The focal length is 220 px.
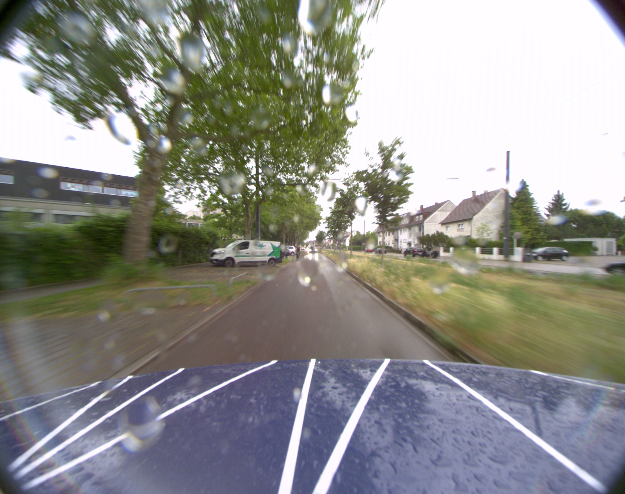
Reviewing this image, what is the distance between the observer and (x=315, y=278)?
11.1 m

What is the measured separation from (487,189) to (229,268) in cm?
4453

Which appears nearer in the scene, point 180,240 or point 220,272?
point 220,272

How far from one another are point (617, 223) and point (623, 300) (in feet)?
195

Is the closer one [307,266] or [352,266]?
[352,266]

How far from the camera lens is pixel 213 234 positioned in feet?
63.5

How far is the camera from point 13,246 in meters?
6.41

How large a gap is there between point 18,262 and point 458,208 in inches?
2050

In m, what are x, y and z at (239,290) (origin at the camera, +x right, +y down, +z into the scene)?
(-2.72, 1.52, 8.09)

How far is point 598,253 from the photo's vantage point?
35.9 meters

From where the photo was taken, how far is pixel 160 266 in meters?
12.8

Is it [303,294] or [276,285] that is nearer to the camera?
[303,294]

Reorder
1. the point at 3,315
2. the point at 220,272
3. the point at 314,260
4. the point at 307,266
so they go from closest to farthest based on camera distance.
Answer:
1. the point at 3,315
2. the point at 220,272
3. the point at 307,266
4. the point at 314,260

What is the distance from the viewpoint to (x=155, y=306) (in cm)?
562

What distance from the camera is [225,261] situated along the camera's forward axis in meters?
14.6

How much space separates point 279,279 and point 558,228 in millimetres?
66030

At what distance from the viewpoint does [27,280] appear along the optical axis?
6839mm

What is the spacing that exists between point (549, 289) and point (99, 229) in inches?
741

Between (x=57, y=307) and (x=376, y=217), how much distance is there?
1035cm

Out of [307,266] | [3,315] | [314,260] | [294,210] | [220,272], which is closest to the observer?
[3,315]

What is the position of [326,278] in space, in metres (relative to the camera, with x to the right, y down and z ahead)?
(0.69, 1.57, 11.81)

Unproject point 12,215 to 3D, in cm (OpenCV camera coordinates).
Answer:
(-1688, -189, 1230)

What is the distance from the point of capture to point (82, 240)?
8.89 meters
